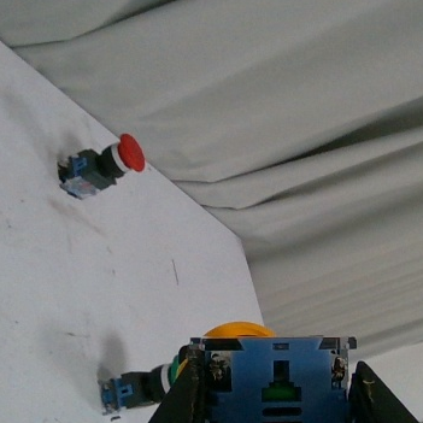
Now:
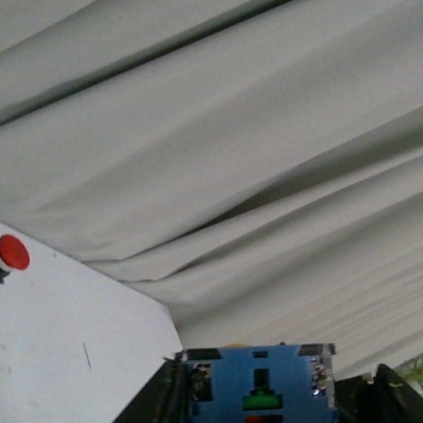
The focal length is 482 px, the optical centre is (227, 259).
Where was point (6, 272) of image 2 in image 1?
[122, 173]
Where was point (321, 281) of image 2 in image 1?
[401, 231]
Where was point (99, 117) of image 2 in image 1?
[232, 17]
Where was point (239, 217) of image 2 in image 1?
[338, 151]
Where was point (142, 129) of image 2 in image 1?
[270, 37]
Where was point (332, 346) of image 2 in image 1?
moved
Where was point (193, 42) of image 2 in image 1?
out of view
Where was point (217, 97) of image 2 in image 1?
[356, 7]
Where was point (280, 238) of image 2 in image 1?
[373, 178]
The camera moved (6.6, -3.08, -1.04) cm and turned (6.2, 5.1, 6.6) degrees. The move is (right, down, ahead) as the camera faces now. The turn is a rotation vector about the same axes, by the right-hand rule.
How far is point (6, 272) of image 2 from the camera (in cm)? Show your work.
Same point in image 1: (122, 173)
Lens distortion: small
Corrected for the turn = (122, 173) rotated by (-6.2, -5.1, -6.6) degrees = (71, 240)
Disparity in x = 71 - 6 = 65 px
Pixels from centre = 71 - 227 = -156 px
Depth = (focal length * move right - pixels from centre * move ahead) / disparity = (482 * 6.6 - (-156) * (-1.04)) / 65 = (3181.2 - 162.24) / 65 = 3018.96 / 65 = 46.4 cm
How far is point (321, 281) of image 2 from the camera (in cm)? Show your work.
Same point in image 1: (401, 231)
Lens distortion: small
Corrected for the turn = (401, 231) rotated by (-6.2, -5.1, -6.6) degrees = (352, 266)
Disparity in x = 352 - 321 = 31 px
Pixels from centre = 352 - 227 = 125 px
Depth = (focal length * move right - pixels from centre * move ahead) / disparity = (482 * 6.6 - 125 * (-1.04)) / 31 = (3181.2 - (-130)) / 31 = 3311.2 / 31 = 106.8 cm
